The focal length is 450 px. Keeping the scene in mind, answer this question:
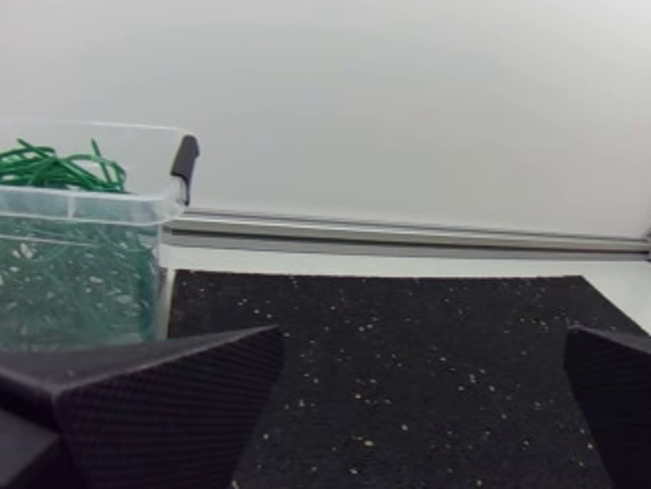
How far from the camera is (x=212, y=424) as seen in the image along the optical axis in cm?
8.0

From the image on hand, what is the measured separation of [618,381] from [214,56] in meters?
0.56

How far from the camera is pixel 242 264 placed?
56.8cm

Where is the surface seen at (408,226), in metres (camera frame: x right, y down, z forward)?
(0.125, -0.027, 0.669)

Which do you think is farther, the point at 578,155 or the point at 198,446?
the point at 578,155

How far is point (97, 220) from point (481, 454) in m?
0.32

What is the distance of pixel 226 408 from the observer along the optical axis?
85mm

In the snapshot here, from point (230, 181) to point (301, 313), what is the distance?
23.2 centimetres

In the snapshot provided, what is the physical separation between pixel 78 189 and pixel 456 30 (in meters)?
0.51

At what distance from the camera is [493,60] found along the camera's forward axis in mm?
586

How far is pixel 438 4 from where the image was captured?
534 mm

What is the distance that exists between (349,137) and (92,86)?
36.1 centimetres

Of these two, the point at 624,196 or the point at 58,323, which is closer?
the point at 58,323

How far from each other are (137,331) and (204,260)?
0.25m

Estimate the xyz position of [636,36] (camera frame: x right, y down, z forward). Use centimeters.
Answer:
(54.1, -37.7, 59.9)

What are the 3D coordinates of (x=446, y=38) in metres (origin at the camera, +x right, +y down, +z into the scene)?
(0.158, -0.286, 0.559)

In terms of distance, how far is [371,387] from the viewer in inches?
14.97

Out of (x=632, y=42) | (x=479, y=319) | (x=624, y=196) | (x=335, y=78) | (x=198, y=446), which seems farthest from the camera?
(x=624, y=196)

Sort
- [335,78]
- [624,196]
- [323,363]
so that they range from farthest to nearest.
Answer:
[624,196]
[335,78]
[323,363]

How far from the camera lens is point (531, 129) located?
65.2 cm

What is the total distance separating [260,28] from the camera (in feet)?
1.68

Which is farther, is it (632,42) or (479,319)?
(632,42)

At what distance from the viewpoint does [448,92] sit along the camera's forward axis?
1.963 feet
